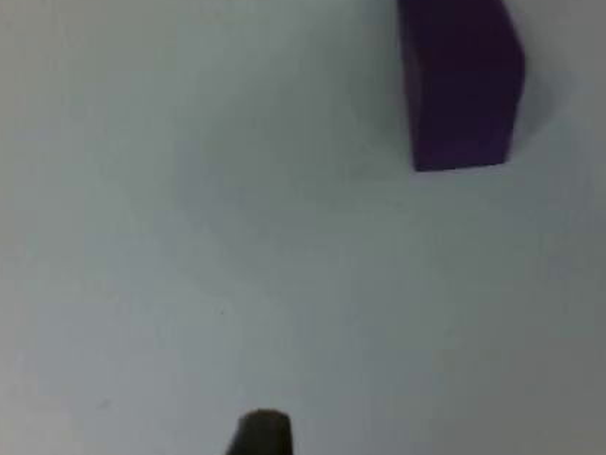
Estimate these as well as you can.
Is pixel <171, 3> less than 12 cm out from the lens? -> No
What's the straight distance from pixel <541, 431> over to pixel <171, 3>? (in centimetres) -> About 17.4 cm
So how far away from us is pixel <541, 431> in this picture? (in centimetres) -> About 28.0 cm
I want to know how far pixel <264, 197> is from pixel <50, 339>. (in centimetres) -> About 7.7 cm
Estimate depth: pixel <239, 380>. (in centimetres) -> About 27.0 cm
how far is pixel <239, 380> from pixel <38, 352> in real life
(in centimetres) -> About 6.1 cm
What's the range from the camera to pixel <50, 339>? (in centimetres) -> About 26.4 cm
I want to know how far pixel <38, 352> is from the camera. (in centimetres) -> About 26.4 cm
